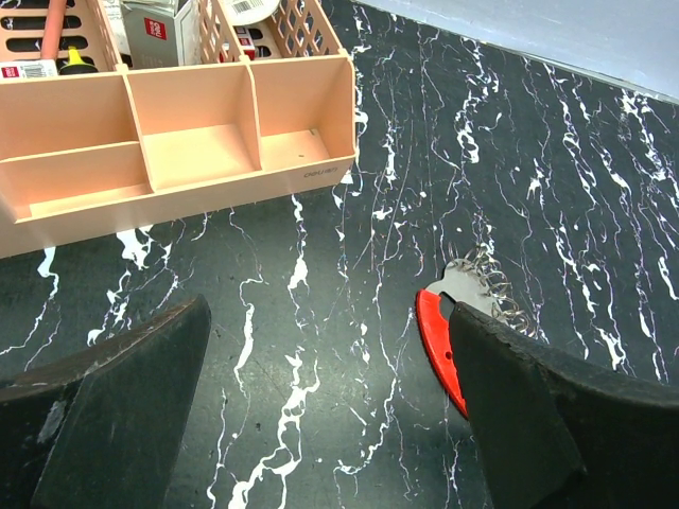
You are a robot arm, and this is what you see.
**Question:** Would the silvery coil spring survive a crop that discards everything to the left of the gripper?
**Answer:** yes

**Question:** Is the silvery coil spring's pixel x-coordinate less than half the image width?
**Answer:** no

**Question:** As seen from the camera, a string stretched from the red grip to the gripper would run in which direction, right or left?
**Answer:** left

